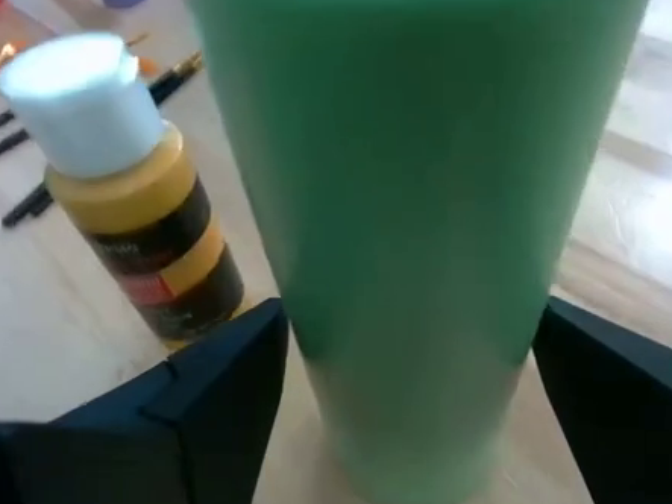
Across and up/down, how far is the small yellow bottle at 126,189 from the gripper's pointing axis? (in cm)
left 6.8 cm and up 2.6 cm
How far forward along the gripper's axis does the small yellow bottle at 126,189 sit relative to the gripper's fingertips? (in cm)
about 1.4 cm
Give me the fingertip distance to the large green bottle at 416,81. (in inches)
about 2.9 in
